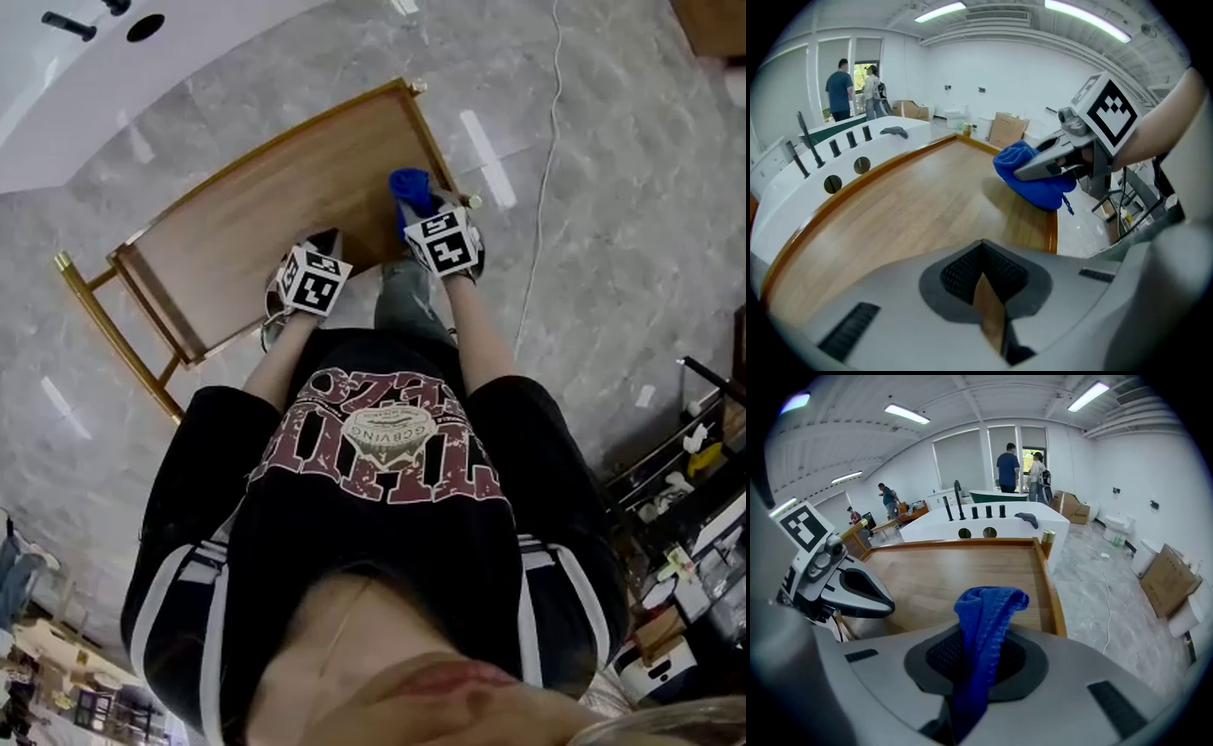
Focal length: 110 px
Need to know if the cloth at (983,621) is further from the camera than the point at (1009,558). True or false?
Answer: False
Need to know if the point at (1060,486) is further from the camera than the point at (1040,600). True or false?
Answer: True
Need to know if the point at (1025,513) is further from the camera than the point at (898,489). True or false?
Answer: False
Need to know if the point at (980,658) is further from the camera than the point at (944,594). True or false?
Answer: False
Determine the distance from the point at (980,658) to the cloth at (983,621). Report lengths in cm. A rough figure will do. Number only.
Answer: 3
